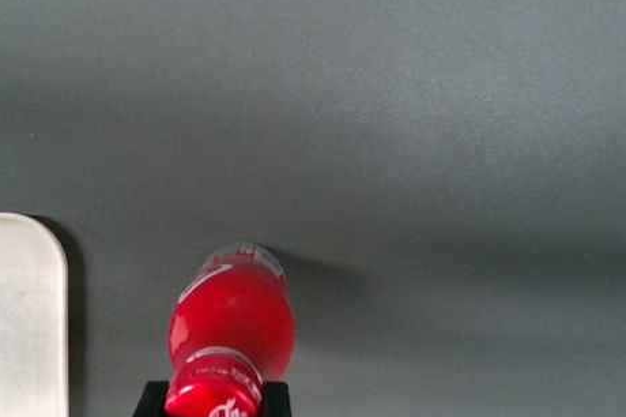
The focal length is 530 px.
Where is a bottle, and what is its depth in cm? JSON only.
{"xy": [230, 326], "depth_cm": 17.6}
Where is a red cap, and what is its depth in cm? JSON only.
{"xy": [212, 408], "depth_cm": 13.2}
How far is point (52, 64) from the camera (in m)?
0.298
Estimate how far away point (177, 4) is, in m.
0.295
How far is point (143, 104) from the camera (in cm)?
30.0
